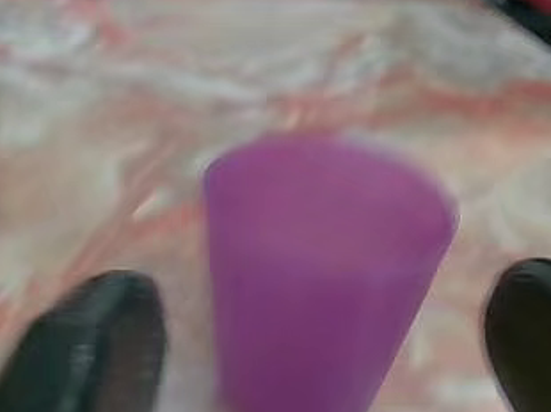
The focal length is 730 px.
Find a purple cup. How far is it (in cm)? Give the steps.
Pixel: (308, 327)
Endpoints: (213, 293), (431, 277)
Apparent size = √((431 − 213)² + (293 − 277)²) = 219 px
Actual size ≈ 6.0 cm
Depth = focal length × actual size ÷ apparent size = 730 × 6.0 ÷ 219 = 20.0 cm
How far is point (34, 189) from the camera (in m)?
0.34
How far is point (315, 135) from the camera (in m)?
0.42
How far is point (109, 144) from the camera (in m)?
0.39
